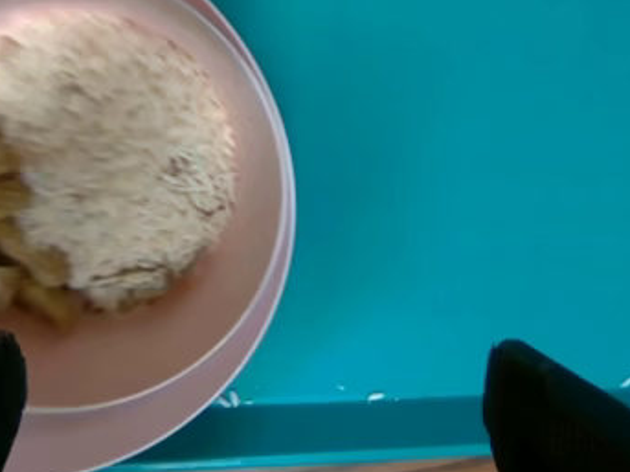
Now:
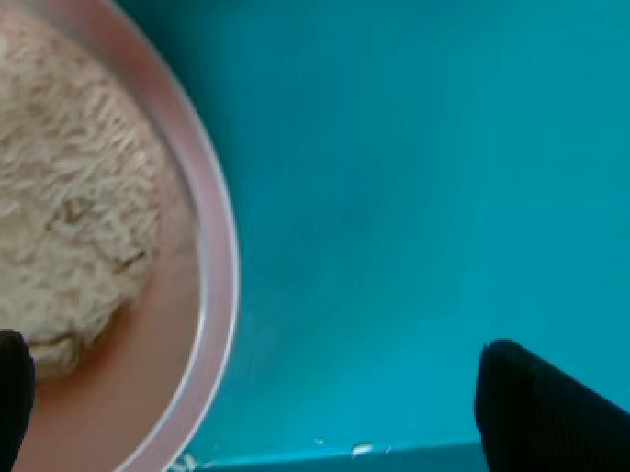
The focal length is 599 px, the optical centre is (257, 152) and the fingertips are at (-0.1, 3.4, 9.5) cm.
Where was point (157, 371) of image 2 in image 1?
[227, 301]
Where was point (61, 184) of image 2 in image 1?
[170, 146]
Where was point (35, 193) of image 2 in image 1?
[152, 151]
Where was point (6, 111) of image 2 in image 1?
[135, 89]
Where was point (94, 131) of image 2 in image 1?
[196, 109]
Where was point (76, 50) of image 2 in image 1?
[187, 49]
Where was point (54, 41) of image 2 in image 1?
[172, 41]
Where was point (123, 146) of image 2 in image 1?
[216, 122]
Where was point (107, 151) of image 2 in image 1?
[204, 125]
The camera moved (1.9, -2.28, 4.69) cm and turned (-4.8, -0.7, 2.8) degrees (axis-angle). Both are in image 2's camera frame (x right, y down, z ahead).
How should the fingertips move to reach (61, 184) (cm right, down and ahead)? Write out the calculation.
Same point in image 1: (170, 146)
Lens distortion: small
Corrected for the turn = (170, 146) rotated by (4.8, 0.7, -2.8) degrees = (176, 100)
Parallax in x = 176 - 61 = 115 px
Pixels from centre = 176 - 257 = -81 px
Depth = (focal length * move right - pixels from centre * move ahead) / parallax = (599 * 1.9 - (-81) * 4.69) / 115 = (1138.1 - (-379.89)) / 115 = 1517.99 / 115 = 13.2 cm
Right of the camera = (x - centre x) * depth / focal length = (61 - 257) * 13.2 / 599 = -4.3 cm
Down from the camera = (y - centre y) * depth / focal length = (184 - 152) * 13.2 / 599 = 0.7 cm
Offset = (right, down, depth) - fingertips = (-4.3, 0.7, 13.2) - (-0.1, 3.4, 9.5) = (-4.2, -2.7, 3.7) cm
If I closed now, would that point be between the fingertips? no
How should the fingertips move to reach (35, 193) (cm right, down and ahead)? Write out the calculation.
Same point in image 1: (152, 151)
Lens distortion: small
Corrected for the turn = (152, 151) rotated by (4.8, 0.7, -2.8) degrees = (158, 106)
Parallax in x = 158 - 35 = 123 px
Pixels from centre = 158 - 257 = -99 px
Depth = (focal length * move right - pixels from centre * move ahead) / parallax = (599 * 1.9 - (-99) * 4.69) / 123 = (1138.1 - (-464.31)) / 123 = 1602.41 / 123 = 13.0 cm
Right of the camera = (x - centre x) * depth / focal length = (35 - 257) * 13.0 / 599 = -4.8 cm
Down from the camera = (y - centre y) * depth / focal length = (193 - 152) * 13.0 / 599 = 0.9 cm
Offset = (right, down, depth) - fingertips = (-4.8, 0.9, 13.0) - (-0.1, 3.4, 9.5) = (-4.7, -2.5, 3.5) cm
If I closed now, would that point be between the fingertips? no
